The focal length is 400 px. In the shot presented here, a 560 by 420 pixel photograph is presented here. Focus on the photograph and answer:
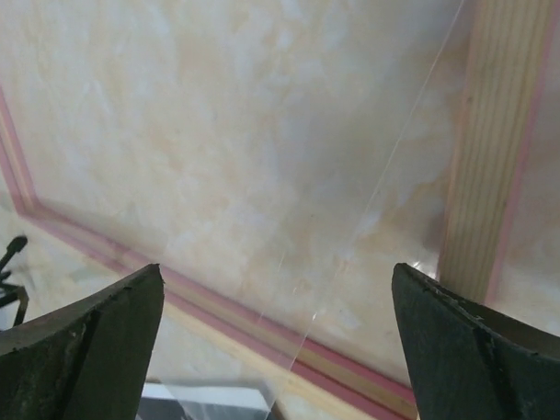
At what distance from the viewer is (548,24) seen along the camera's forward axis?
10.3cm

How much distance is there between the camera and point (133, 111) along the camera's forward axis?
24.6 cm

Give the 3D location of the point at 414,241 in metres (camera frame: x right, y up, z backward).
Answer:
(0.053, -0.012, -0.156)

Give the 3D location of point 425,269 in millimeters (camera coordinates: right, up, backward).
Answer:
(58, -24, -158)

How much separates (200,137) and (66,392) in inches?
6.08

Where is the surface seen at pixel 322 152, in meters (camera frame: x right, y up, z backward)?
(0.018, 0.024, -0.169)

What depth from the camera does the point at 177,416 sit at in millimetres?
378

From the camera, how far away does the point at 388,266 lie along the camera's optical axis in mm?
168

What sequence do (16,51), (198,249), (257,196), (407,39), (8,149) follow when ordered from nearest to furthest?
(407,39) < (257,196) < (198,249) < (16,51) < (8,149)

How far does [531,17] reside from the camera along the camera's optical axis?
0.102m

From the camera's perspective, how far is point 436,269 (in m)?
0.155

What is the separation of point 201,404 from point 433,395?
277 millimetres

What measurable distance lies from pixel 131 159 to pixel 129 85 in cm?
5.0

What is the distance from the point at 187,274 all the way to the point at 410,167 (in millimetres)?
181

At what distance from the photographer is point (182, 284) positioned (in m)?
0.277

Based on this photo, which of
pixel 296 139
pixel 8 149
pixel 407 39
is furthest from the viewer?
pixel 8 149

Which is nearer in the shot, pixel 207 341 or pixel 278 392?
pixel 278 392

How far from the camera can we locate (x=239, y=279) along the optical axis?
9.41 inches

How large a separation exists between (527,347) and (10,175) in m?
0.447

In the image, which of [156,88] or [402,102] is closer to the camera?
[402,102]

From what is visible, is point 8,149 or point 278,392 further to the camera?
point 8,149

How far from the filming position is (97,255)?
0.323 m

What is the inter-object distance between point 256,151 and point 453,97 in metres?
0.094
